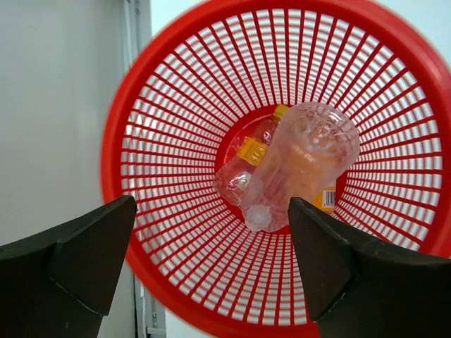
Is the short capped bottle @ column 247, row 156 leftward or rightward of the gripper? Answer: Right
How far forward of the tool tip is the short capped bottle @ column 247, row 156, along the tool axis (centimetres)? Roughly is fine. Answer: 17 centimetres
